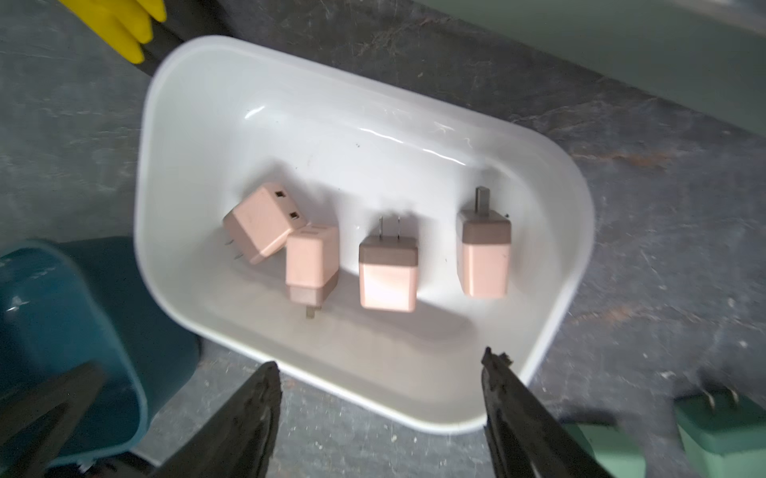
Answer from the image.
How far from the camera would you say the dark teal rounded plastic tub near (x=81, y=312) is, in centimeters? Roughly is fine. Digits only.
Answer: 28
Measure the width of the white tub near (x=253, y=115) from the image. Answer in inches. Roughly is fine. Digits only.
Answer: 6
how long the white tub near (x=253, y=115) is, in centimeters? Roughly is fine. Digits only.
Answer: 25
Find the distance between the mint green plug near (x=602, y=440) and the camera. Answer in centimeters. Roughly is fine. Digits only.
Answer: 19
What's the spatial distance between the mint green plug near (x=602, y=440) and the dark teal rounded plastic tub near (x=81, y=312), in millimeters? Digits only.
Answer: 485
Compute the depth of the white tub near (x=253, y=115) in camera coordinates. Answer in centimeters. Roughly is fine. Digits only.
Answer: 21
